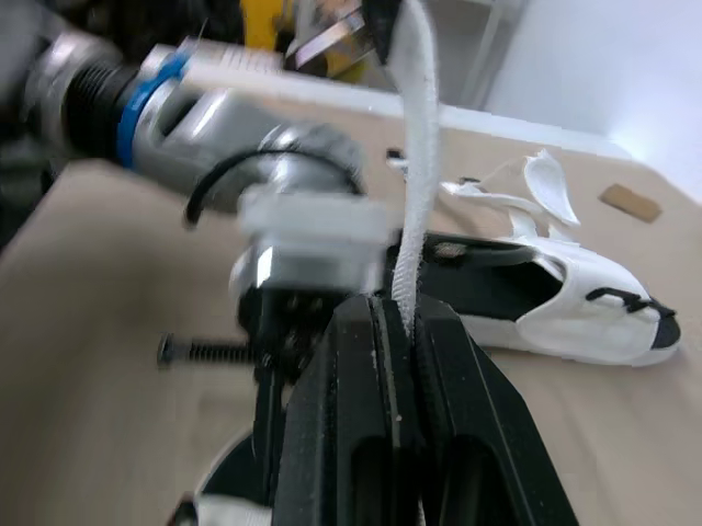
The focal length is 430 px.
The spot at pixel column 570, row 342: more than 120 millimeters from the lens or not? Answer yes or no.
yes

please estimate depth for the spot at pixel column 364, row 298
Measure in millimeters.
about 82 millimeters

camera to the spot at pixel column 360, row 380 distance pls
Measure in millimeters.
about 62 millimeters

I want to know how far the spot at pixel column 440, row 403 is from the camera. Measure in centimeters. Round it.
about 6 centimeters

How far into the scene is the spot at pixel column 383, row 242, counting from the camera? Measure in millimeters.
about 153 millimeters

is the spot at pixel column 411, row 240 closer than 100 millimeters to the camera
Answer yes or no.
yes

